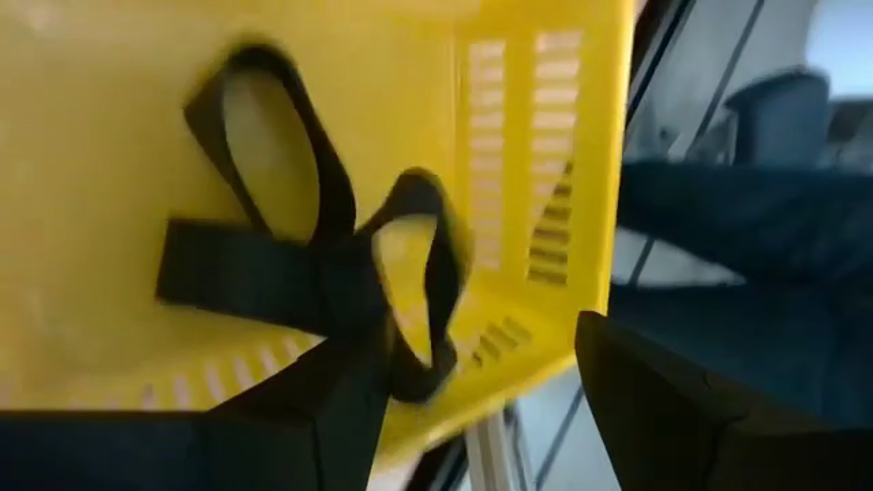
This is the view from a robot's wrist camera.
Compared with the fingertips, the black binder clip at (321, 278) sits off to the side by 3.9 centimeters left.
